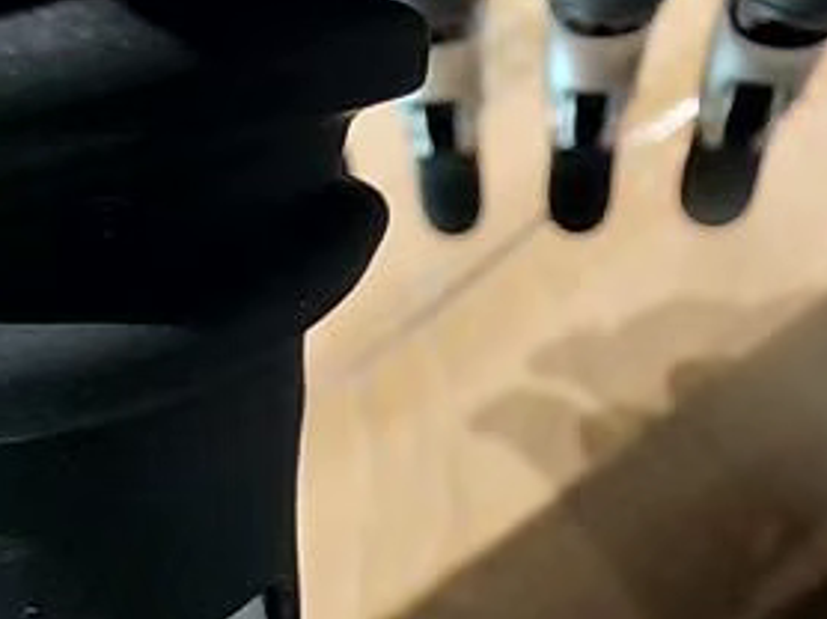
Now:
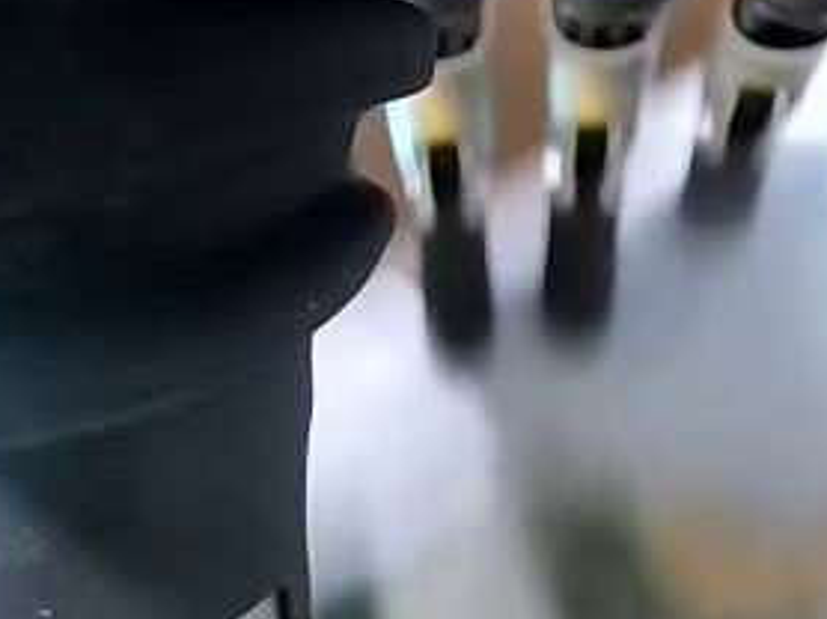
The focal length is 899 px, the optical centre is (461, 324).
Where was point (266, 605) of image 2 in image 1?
on the gripper
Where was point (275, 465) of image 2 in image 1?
on the gripper
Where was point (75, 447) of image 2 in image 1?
on the gripper
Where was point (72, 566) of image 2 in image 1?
on the gripper
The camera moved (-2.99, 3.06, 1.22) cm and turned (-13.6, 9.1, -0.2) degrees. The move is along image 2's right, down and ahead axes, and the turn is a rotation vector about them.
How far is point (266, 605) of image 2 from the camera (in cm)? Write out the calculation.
Match in image 1: it moves with the camera, so can't triangulate
Estimated depth ≈ 8.4 cm
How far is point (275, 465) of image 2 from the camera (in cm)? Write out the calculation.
Match in image 1: it moves with the camera, so can't triangulate
Estimated depth ≈ 7.8 cm
